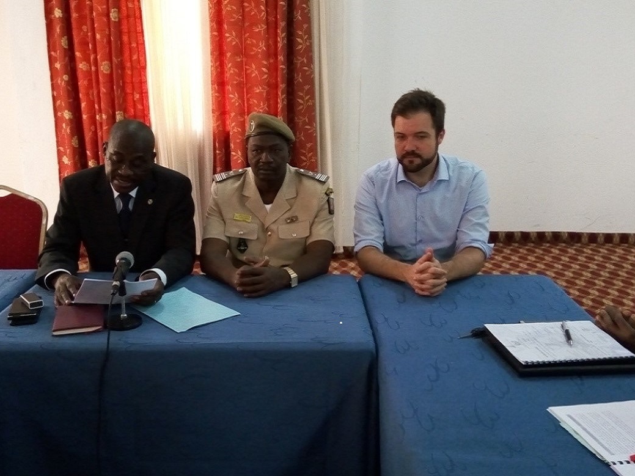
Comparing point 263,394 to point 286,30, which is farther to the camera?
point 286,30

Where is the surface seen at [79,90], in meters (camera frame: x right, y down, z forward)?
(-1.68, -1.05, 3.84)

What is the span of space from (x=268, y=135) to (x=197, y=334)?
92 centimetres

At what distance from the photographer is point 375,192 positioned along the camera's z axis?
2336 millimetres

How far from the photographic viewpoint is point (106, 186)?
2152 mm

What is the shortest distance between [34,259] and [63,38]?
197cm

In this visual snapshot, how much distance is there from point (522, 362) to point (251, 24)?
3.13m

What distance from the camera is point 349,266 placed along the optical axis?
4.19m

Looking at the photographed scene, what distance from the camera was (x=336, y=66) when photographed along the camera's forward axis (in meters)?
3.95

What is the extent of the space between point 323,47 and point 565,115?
6.52ft

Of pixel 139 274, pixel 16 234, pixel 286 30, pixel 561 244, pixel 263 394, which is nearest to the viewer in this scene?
pixel 263 394

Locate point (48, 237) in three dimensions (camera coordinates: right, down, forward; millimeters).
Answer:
(-1063, -2, 2141)

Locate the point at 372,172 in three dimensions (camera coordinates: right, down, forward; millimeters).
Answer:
(235, -283, 2378)

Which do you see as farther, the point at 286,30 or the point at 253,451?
the point at 286,30

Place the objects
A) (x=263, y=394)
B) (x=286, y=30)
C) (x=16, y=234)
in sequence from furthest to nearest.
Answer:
1. (x=286, y=30)
2. (x=16, y=234)
3. (x=263, y=394)

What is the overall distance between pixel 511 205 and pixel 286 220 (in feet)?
9.35

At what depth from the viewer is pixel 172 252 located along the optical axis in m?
2.13

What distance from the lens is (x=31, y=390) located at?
149 centimetres

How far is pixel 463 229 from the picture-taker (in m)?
2.31

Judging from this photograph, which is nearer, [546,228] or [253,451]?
[253,451]

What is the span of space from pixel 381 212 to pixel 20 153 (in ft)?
11.1

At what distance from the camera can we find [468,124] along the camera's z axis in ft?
14.3

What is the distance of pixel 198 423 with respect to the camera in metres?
1.53
